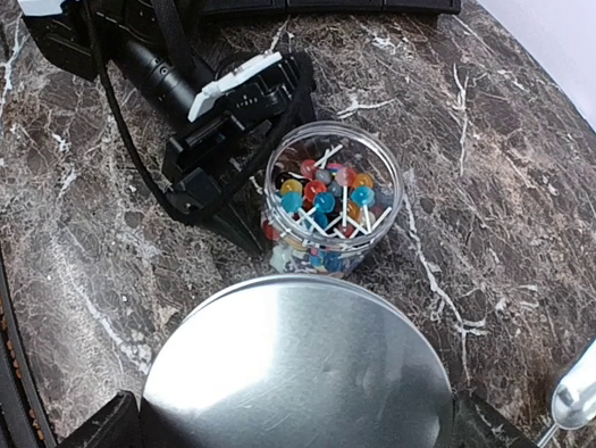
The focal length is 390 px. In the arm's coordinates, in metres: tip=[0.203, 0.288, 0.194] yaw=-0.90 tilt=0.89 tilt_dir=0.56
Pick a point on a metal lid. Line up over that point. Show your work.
Metal lid: pixel (295, 383)
Where the gripper would land: (295, 417)
Gap right in the picture ≈ -0.002 m
Gap up in the picture ≈ 0.009 m
Picture right, in the arm's axes = (cos(yaw), sin(yaw)) = (cos(-0.90), sin(-0.90)) = (0.622, -0.783)
Picture up, in the arm's axes = (-sin(yaw), cos(yaw)) = (0.783, 0.622)
Move = gap right × picture right + gap up × picture up = -0.002 × (0.622, -0.783) + 0.009 × (0.783, 0.622) = (0.006, 0.007) m
New position = tip + move = (0.203, 0.288) + (0.006, 0.007) = (0.209, 0.295) m
Length of the move = √(0.006² + 0.007²) = 0.009 m
Already lined up (within 0.02 m)? 0.009 < 0.02, so yes
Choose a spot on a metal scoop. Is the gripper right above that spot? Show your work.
Metal scoop: pixel (590, 383)
Where the gripper would land: (295, 417)
Gap right in the picture ≈ 0.268 m
Gap up in the picture ≈ -0.016 m (measured parallel to the ground, though from here the point appears above the landing spot)
Picture right, in the arm's axes = (cos(yaw), sin(yaw)) = (cos(-0.90), sin(-0.90)) = (0.622, -0.783)
Picture up, in the arm's axes = (-sin(yaw), cos(yaw)) = (0.783, 0.622)
Move = gap right × picture right + gap up × picture up = 0.268 × (0.622, -0.783) + (-0.016) × (0.783, 0.622) = (0.154, -0.220) m
New position = tip + move = (0.203, 0.288) + (0.154, -0.220) = (0.357, 0.068) m
Length of the move = √(0.154² + (-0.220)²) = 0.269 m
Lined up (within 0.02 m)? 0.269 ≥ 0.02, so no
